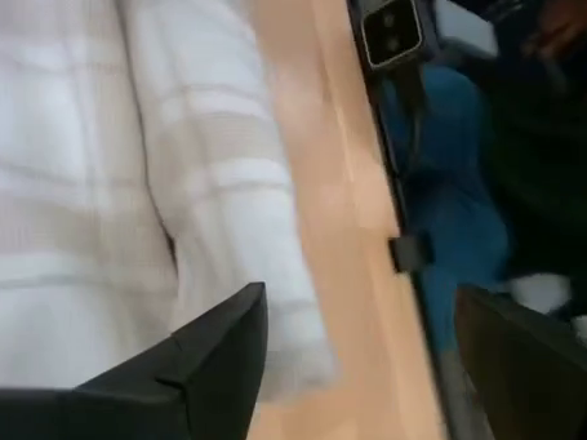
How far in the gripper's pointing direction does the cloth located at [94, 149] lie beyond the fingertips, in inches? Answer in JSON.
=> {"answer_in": 2.5}
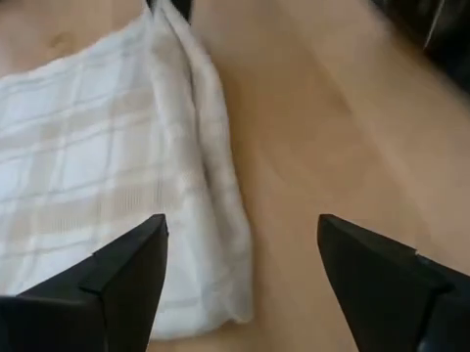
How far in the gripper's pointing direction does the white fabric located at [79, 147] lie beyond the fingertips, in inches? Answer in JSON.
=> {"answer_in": 4.8}
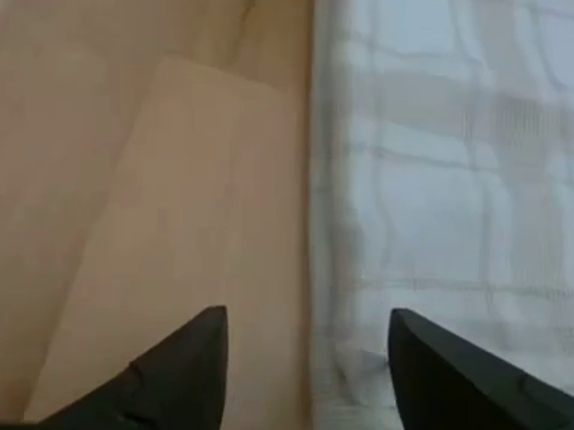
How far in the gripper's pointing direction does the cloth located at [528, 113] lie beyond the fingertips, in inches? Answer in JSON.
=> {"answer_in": 3.2}
